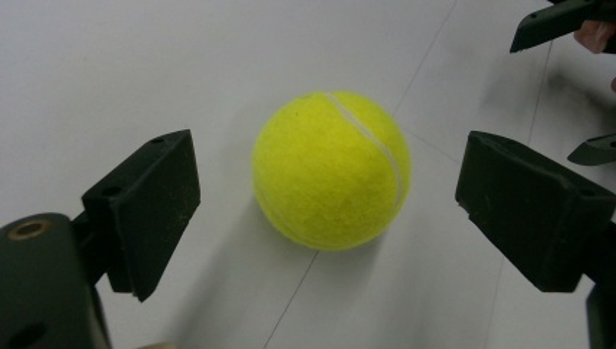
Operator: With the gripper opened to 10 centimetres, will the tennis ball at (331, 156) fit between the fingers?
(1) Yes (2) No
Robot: 1
